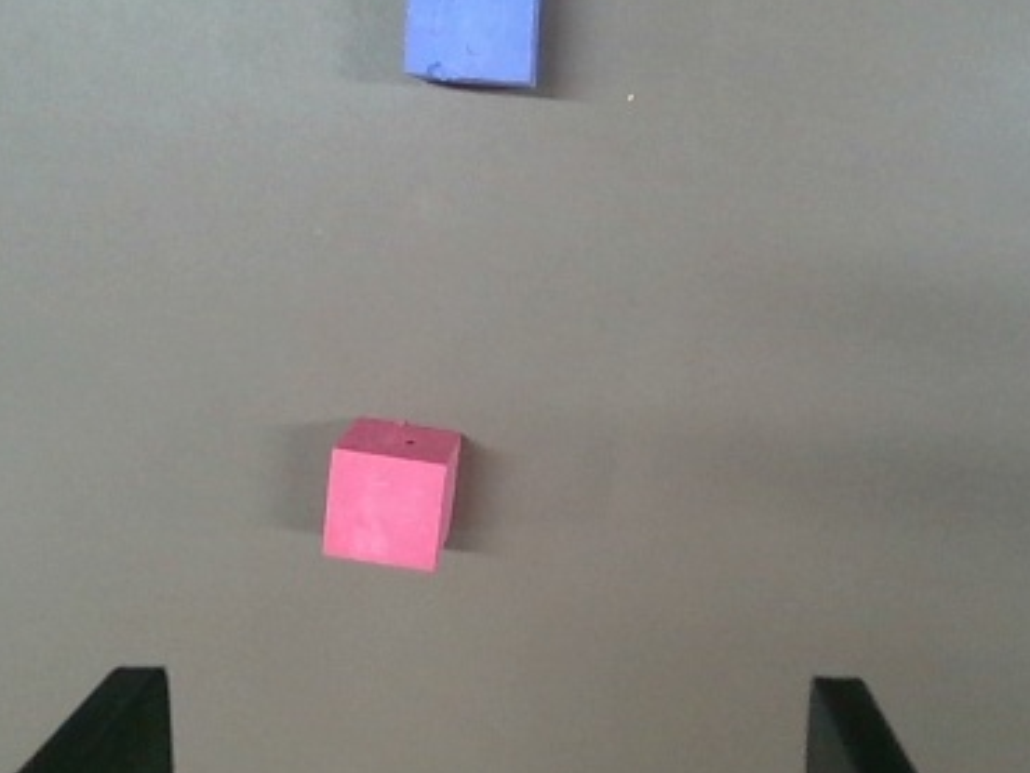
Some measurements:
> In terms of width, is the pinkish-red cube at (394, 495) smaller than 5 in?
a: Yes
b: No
a
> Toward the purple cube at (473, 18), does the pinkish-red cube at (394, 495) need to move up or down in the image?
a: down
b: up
b
